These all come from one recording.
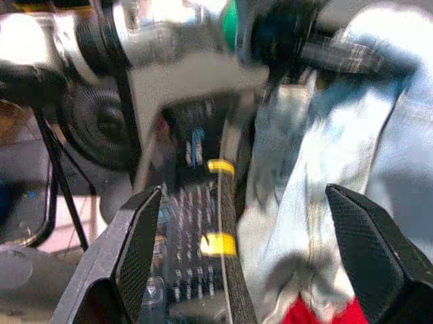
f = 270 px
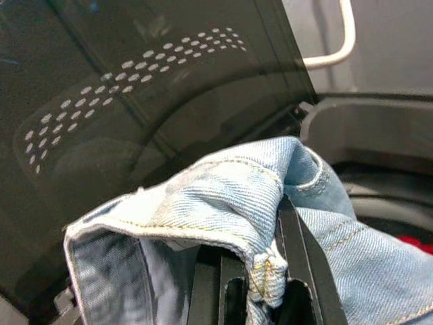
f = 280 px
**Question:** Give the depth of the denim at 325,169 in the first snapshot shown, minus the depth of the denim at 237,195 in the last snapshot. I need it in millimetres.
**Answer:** 135 mm

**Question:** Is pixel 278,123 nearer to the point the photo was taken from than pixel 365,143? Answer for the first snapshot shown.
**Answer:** No

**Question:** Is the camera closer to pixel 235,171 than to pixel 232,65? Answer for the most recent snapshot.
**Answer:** Yes

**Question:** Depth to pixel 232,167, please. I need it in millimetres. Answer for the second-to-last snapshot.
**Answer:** Approx. 311 mm

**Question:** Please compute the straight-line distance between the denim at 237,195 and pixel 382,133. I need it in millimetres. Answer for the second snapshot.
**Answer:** Approx. 339 mm

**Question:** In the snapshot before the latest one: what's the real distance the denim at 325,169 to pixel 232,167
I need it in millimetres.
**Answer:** Approx. 121 mm

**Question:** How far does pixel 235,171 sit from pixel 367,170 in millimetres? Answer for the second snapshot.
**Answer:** Approx. 359 mm

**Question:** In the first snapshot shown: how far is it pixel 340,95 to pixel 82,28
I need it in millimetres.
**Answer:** Approx. 221 mm

